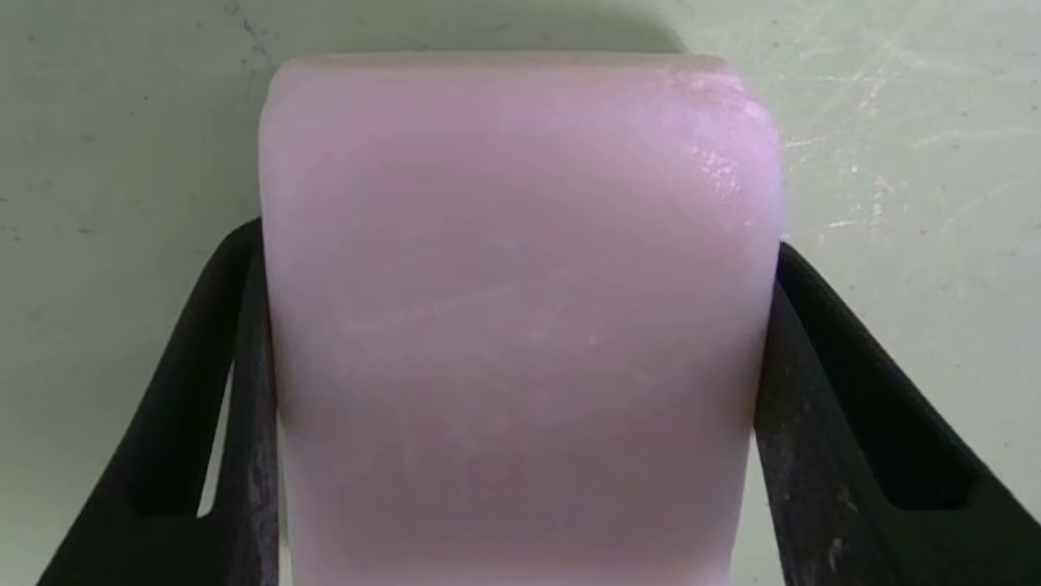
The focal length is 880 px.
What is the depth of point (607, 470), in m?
0.109
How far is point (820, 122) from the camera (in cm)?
11.9
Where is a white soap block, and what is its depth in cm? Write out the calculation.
Position in the image: (523, 200)
Endpoints: (278, 372), (757, 372)
Apparent span = 757 - 278 = 479 px
Real span: about 5.9 cm
Depth = focal length * real span / apparent span = 880 * 5.9 / 479 = 10.8 cm
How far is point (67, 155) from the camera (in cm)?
12.2
